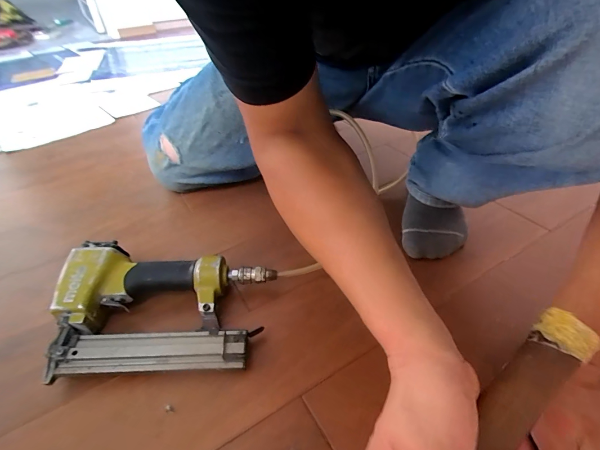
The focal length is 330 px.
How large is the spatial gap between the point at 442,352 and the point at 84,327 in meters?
0.381

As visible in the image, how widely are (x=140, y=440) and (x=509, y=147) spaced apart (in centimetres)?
41.6

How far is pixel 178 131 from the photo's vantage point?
1.804 feet

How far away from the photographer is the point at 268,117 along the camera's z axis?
291mm

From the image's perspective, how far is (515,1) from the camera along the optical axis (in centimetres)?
20.2

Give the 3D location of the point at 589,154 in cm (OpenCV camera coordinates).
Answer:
(17.6, -4.3, 20.1)

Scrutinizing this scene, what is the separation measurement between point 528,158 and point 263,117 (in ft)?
0.693

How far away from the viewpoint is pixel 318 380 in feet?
1.171

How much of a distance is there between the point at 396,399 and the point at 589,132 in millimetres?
201

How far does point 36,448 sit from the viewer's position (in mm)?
314

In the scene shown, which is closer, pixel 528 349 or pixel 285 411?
pixel 528 349

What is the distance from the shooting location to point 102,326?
16.15 inches

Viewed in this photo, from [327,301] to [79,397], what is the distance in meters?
0.294

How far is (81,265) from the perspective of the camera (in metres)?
0.407

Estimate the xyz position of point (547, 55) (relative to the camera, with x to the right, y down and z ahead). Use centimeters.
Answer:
(13.4, -9.2, 17.9)

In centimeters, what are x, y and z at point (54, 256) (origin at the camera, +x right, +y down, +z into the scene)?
(-37.9, 4.9, 50.9)

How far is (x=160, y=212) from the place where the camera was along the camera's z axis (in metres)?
0.617

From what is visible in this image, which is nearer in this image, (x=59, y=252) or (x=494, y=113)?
(x=494, y=113)

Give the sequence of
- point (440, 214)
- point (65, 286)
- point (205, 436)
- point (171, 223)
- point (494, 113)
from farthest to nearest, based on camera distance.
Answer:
point (171, 223)
point (440, 214)
point (65, 286)
point (205, 436)
point (494, 113)

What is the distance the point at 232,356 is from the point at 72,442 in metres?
0.166

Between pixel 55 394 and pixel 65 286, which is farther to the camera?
pixel 65 286

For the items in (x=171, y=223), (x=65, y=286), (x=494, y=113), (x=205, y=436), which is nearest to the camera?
(x=494, y=113)

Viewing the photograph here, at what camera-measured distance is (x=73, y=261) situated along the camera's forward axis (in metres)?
0.413
